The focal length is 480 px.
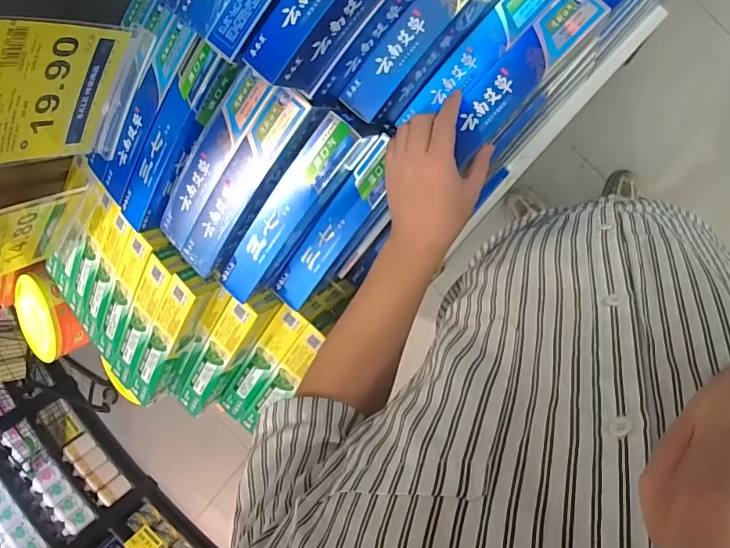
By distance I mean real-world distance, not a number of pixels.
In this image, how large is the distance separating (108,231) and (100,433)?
246.5cm

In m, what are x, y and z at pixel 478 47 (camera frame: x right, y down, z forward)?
(0.102, -0.223, 0.424)

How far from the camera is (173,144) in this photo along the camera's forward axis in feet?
1.456

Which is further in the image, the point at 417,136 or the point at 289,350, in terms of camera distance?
the point at 289,350

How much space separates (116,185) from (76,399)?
7.887 ft

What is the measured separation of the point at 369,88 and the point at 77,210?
0.402 meters

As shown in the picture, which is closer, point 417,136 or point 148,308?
point 417,136

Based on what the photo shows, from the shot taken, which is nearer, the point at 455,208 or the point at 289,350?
the point at 455,208

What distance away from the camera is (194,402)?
611mm

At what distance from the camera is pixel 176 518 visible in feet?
7.743

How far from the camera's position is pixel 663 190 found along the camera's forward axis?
1.121 meters

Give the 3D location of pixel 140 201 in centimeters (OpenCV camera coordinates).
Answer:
(-24.9, -7.6, 47.8)

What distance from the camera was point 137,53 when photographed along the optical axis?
424mm

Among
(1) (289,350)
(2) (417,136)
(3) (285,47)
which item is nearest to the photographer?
(3) (285,47)

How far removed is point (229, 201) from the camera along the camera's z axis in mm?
457

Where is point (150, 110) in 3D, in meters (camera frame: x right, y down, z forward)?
(-0.230, -0.164, 0.443)

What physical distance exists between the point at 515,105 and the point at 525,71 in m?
0.033

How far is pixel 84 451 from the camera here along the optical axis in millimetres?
2453

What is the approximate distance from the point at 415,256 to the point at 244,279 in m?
0.192

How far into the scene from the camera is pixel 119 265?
1.731ft

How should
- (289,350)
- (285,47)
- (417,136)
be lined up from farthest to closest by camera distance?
(289,350) > (417,136) > (285,47)

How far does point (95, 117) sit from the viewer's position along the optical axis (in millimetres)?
445

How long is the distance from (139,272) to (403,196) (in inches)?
12.58
